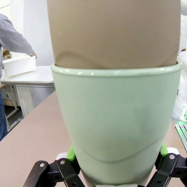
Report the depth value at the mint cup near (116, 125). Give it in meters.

0.064

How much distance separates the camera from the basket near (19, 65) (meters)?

1.248

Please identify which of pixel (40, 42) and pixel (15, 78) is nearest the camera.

pixel (15, 78)

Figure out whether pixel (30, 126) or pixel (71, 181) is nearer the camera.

pixel (71, 181)

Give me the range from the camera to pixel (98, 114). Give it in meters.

0.063

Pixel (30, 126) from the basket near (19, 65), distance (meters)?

0.987

